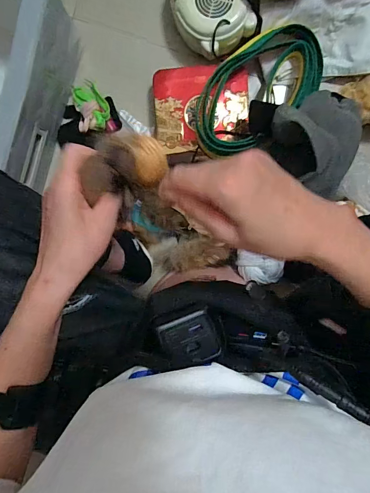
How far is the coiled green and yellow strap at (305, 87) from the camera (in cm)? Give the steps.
Endpoints: (197, 139), (315, 35)
Physical span ≈ 28.2 cm
Span in the image = √((315 - 197)² + (139 - 35)²) = 157 px
Focal length ≈ 340 px
Depth = focal length × physical span / span in the image = 340 × 28.2 / 157 = 61.1 cm
